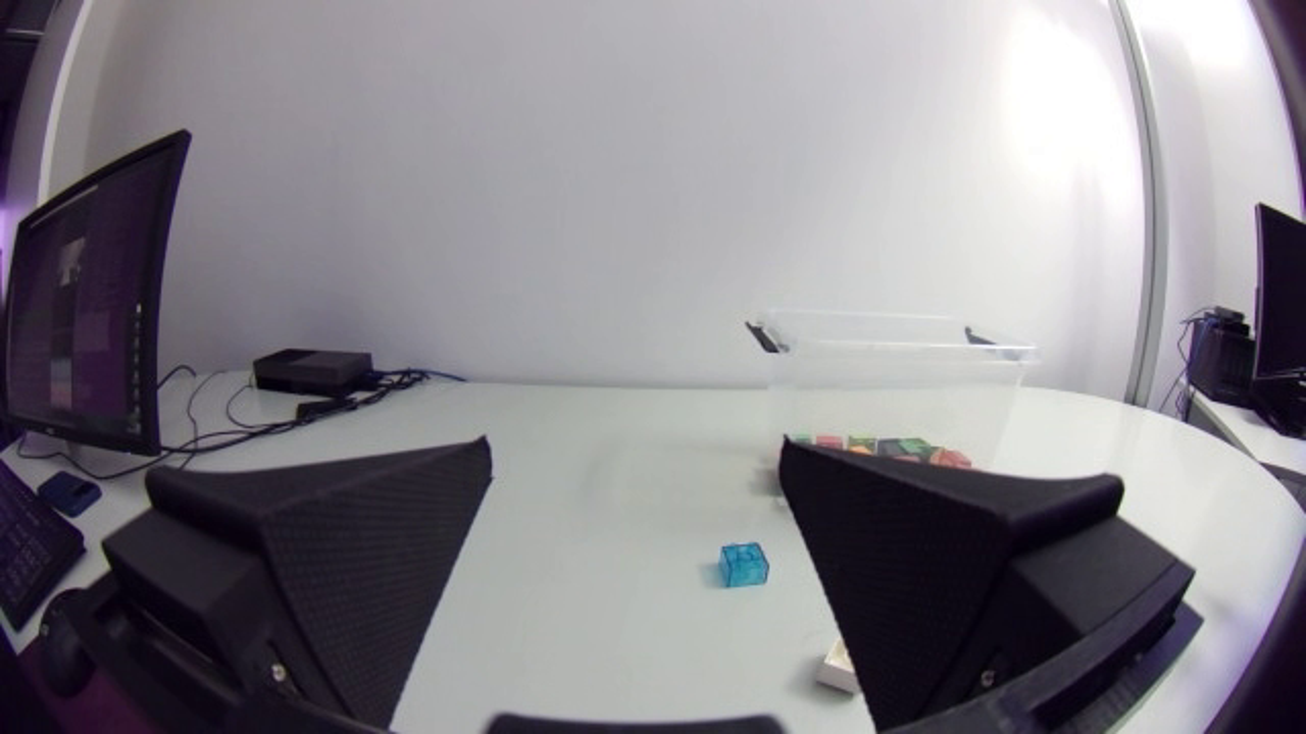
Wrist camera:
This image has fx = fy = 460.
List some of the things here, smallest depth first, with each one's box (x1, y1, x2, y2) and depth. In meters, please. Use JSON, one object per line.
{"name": "white block", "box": [816, 640, 861, 693], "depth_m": 0.198}
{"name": "blue translucent block", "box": [720, 542, 769, 587], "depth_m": 0.311}
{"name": "clear plastic bin", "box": [751, 310, 1039, 469], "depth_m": 0.346}
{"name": "black power adapter box", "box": [253, 349, 371, 398], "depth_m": 0.671}
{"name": "black cable", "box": [167, 369, 431, 457], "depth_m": 0.740}

